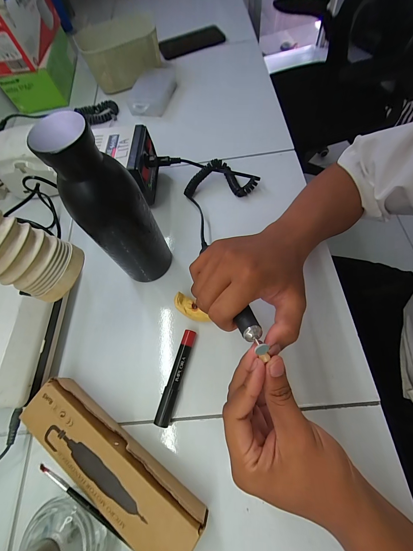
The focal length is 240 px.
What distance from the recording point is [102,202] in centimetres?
22.3

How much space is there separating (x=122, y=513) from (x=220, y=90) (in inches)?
43.07

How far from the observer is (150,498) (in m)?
0.22

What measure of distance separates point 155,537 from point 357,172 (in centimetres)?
45.5

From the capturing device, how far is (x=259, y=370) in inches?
7.14

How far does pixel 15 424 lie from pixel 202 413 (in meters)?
0.21

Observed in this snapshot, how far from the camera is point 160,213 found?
412 mm

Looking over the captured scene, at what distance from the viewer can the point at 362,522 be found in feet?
0.52

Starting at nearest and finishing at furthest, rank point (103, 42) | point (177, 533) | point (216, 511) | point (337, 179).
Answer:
point (177, 533) → point (216, 511) → point (337, 179) → point (103, 42)

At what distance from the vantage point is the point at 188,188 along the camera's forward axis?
0.40 m

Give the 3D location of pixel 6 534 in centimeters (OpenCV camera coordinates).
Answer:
(-22.0, 28.5, 26.3)

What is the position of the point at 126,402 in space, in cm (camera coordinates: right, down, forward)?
(-9.8, 15.6, 29.3)

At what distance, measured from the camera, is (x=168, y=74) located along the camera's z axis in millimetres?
536

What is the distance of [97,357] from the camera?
0.32 metres

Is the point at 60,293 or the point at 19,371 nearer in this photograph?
the point at 60,293

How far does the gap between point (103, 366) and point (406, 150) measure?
1.498 feet

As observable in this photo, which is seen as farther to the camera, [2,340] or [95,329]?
[95,329]

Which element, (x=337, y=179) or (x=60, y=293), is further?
(x=337, y=179)

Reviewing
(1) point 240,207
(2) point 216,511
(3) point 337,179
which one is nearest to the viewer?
(2) point 216,511

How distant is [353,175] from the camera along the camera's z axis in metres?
0.32

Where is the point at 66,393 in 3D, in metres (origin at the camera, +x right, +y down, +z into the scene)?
(-0.157, 0.132, 0.268)

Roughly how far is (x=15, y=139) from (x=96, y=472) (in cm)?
49.2

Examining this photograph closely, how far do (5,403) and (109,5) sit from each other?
1.11m
